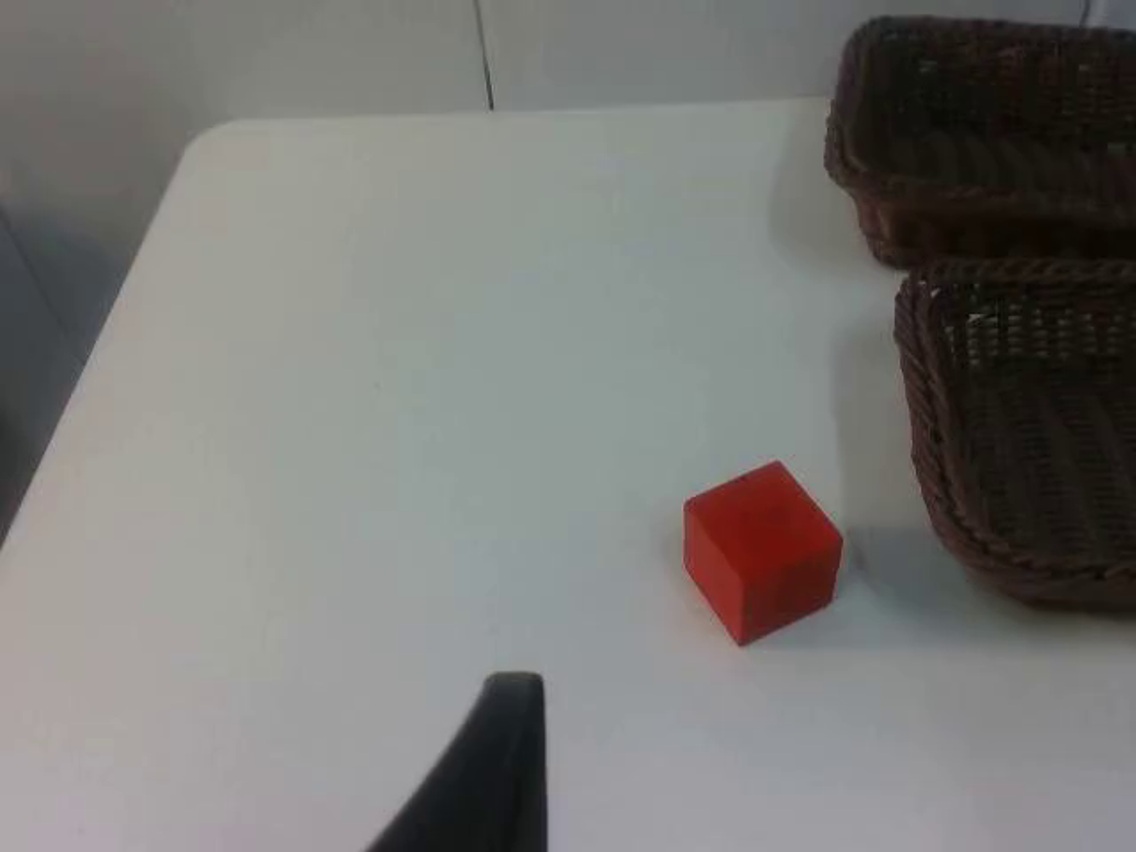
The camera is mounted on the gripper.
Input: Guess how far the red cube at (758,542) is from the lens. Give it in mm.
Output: About 450 millimetres.
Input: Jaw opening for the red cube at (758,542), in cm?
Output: Something like 6.6 centimetres.
